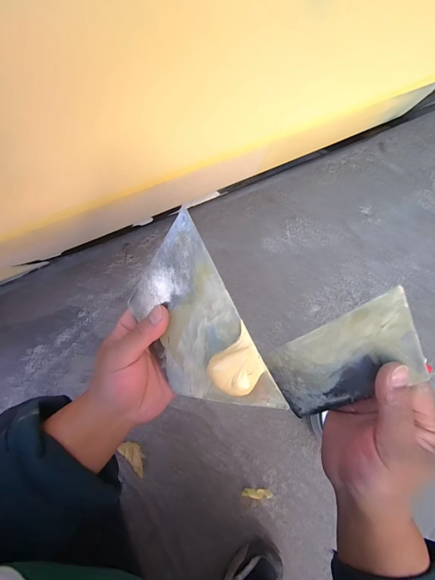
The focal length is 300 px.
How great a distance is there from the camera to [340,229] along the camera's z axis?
871 millimetres

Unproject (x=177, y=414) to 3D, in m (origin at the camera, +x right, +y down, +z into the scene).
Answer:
(-0.092, 0.285, 0.698)

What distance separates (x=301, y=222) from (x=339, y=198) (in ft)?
0.48

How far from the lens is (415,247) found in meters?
0.85

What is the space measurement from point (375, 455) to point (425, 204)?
3.048 ft

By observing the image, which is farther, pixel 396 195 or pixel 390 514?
pixel 396 195

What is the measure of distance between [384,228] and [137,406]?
852 mm

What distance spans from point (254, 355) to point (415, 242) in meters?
0.82

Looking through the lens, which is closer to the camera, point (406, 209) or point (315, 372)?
point (315, 372)

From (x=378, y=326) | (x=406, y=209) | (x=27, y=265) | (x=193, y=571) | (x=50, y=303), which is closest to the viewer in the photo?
(x=378, y=326)

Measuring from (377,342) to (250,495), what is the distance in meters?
0.57

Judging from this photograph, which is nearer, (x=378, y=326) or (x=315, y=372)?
(x=378, y=326)

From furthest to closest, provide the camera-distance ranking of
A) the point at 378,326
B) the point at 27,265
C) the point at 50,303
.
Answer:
the point at 50,303 > the point at 27,265 > the point at 378,326

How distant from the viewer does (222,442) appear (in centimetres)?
68.2

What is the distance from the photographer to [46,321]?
77.3 cm

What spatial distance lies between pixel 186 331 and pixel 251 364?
0.07m

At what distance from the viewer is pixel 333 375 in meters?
0.26

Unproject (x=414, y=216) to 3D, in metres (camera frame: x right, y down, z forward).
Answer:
(0.573, -0.215, 0.885)

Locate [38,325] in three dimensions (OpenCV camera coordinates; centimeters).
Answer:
(-45.2, 9.0, 76.8)

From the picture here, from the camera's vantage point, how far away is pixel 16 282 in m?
0.50

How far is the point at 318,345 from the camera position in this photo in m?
0.25

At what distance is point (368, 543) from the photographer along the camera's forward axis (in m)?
0.24

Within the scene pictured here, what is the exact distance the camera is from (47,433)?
0.29 m
